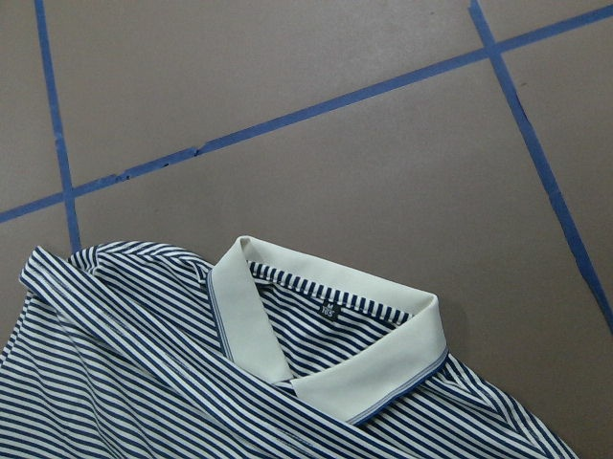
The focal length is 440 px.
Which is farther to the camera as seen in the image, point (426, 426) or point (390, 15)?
point (390, 15)

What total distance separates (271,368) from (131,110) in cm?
26.7

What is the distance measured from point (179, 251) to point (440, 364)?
0.734 feet

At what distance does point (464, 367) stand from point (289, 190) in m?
0.192

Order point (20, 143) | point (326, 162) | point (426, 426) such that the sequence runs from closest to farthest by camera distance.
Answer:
point (426, 426) → point (326, 162) → point (20, 143)

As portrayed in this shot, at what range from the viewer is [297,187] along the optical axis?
1.220ft

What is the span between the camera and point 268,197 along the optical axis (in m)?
0.374

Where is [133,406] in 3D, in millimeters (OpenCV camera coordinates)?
(-138, 142, 350)

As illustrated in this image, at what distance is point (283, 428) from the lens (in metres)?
0.329

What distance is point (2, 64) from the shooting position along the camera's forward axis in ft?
1.479

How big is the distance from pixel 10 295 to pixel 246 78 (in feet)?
0.943

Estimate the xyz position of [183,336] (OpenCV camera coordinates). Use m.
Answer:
(-0.099, 0.086, 0.354)

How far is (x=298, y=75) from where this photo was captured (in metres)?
0.394

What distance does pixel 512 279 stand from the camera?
0.330 metres

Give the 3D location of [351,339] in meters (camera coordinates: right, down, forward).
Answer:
(0.033, 0.086, 0.339)

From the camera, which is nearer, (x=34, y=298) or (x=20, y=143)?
(x=34, y=298)

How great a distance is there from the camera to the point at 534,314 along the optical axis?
0.323 meters

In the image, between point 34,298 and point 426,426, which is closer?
point 426,426

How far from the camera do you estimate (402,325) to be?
32.6cm

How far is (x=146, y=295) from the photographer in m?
0.371

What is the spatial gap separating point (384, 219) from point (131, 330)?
0.225m

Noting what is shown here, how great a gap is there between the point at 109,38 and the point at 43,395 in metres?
0.334

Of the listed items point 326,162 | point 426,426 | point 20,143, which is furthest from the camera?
point 20,143
